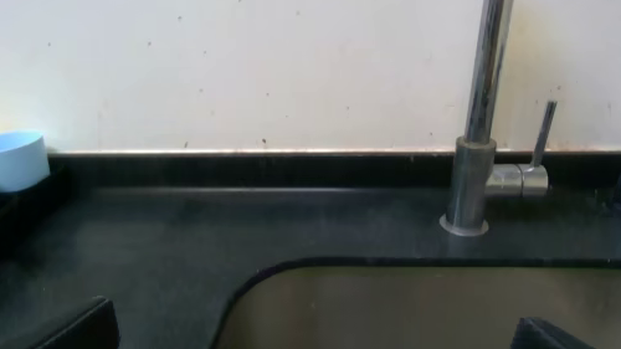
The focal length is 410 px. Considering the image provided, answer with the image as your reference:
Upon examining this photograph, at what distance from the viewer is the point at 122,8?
476mm

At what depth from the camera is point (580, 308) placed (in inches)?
14.25

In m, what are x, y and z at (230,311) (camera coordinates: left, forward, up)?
(0.064, 0.324, -0.110)

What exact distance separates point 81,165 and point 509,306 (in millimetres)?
527

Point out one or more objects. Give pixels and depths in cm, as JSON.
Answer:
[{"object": "faucet", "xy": [483, 121], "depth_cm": 39.1}]

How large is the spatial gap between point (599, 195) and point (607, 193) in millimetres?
13

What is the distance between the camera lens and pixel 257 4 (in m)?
0.468

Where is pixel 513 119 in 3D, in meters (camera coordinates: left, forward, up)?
(-0.253, 0.505, 0.068)

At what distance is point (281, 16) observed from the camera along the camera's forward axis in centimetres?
47.3

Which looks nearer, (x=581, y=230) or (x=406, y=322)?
(x=406, y=322)

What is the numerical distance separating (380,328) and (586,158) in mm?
342

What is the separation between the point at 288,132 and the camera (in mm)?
525

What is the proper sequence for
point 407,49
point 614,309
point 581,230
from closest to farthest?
point 614,309 → point 581,230 → point 407,49

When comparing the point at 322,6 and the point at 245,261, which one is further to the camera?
the point at 322,6

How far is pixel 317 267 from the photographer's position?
38.0 cm

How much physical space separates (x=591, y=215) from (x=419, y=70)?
0.825ft

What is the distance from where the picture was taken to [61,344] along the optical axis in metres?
0.077

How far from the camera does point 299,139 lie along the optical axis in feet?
1.734
